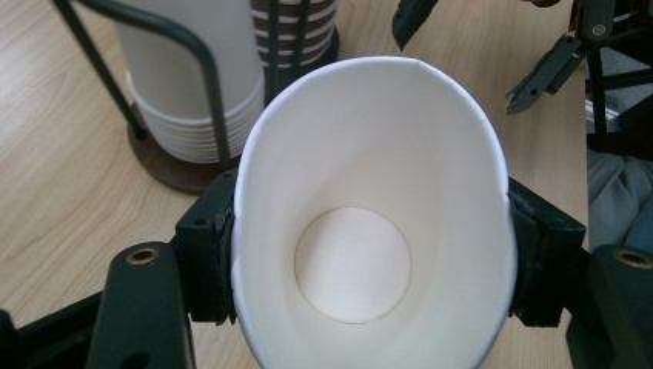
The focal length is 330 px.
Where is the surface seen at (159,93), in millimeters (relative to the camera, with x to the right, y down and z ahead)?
(-82, -45, 164)

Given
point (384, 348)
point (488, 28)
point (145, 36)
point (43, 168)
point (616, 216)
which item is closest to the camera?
point (384, 348)

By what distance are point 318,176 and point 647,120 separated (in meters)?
0.38

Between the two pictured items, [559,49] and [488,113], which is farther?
[488,113]

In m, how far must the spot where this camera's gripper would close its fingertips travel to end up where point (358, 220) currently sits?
0.04

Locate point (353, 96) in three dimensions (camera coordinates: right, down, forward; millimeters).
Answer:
(8, -24, 92)

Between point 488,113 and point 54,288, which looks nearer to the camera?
point 54,288

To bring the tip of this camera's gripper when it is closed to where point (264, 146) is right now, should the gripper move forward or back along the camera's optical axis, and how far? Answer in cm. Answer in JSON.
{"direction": "back", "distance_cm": 3.1}

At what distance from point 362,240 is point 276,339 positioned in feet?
0.25

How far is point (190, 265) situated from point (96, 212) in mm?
176

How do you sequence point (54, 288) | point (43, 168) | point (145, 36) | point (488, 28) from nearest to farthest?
point (145, 36)
point (54, 288)
point (43, 168)
point (488, 28)

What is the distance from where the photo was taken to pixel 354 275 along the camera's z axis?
0.442 feet

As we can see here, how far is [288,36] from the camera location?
0.753 feet

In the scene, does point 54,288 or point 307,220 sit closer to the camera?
point 307,220

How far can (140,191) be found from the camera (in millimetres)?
213

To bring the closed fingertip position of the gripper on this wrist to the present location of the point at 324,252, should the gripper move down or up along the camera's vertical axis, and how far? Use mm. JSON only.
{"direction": "down", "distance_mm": 23}

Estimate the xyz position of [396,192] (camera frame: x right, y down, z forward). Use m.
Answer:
(0.027, 0.004, 0.128)

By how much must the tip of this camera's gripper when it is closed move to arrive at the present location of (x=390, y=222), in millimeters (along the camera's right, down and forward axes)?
(18, 10, 32)

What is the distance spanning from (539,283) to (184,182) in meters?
0.20

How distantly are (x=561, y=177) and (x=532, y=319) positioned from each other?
0.827ft

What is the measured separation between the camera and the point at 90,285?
0.18 meters

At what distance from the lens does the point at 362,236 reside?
14.4 centimetres

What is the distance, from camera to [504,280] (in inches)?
2.83

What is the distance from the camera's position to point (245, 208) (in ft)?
0.25

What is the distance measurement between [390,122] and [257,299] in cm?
6.1

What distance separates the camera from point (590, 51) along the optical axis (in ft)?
0.53

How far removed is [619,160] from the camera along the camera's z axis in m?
0.31
